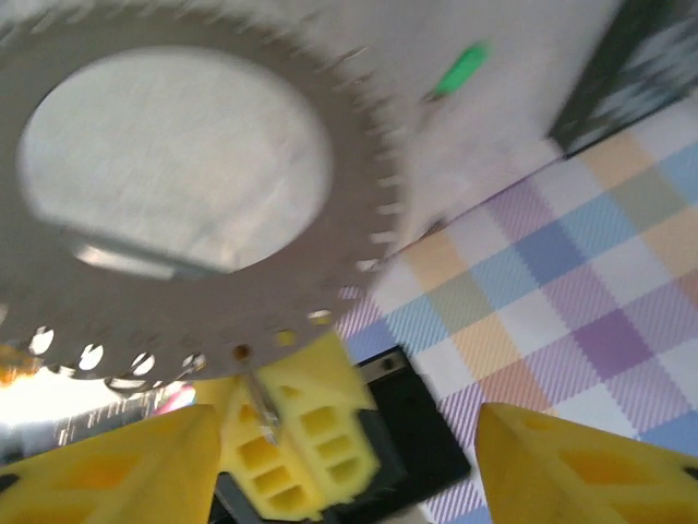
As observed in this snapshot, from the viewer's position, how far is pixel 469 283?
0.77 metres

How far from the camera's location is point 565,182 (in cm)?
75.0

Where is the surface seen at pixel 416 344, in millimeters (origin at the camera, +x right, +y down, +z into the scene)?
(132, 147, 776)

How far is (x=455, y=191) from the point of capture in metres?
0.59

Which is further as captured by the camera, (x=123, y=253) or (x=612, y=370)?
(x=612, y=370)

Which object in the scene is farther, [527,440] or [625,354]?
[625,354]

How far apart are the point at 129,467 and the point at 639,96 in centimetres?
58.1

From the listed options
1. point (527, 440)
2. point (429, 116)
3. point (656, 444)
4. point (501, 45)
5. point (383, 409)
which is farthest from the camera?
point (656, 444)

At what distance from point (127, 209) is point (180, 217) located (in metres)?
0.05

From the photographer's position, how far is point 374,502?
15.1 cm

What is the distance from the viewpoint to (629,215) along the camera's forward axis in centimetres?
71.3

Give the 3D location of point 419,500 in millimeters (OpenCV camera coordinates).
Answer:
(27, 83, 150)

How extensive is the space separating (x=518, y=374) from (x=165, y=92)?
2.266 feet

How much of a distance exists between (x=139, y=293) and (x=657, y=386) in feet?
2.61

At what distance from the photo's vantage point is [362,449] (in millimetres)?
128

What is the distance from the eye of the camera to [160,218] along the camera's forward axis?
0.33m

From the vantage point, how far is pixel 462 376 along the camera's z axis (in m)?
0.75

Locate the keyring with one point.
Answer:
[356,197]
